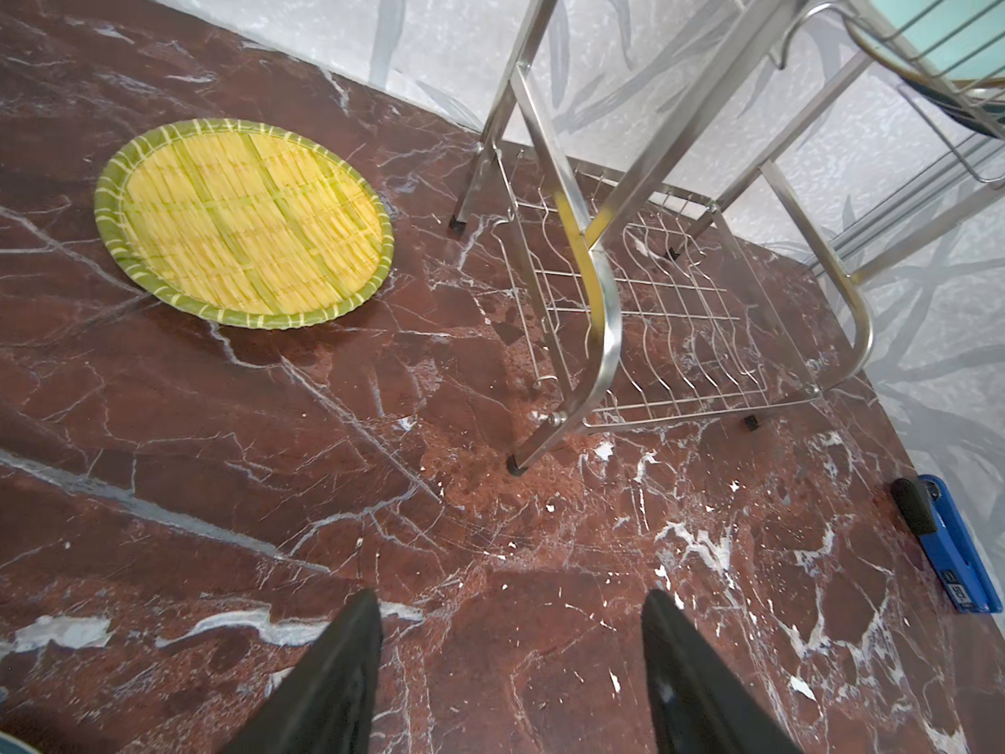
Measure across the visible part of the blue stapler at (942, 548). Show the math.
True span: about 6.2 cm
Opposite edges: (927, 556), (970, 535)
Apparent span = sqrt((970 - 927)^2 + (556 - 535)^2) = 48 px
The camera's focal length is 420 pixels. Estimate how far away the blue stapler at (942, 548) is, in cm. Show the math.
Distance from the camera = focal length * true span / apparent span = 420 * 6.2 / 48 = 54.2 cm
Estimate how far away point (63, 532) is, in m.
0.203
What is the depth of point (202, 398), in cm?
25.4
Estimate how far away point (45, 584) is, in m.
0.193
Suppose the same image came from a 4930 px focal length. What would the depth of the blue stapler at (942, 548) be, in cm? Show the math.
Distance from the camera = focal length * true span / apparent span = 4930 * 6.2 / 48 = 636.8 cm
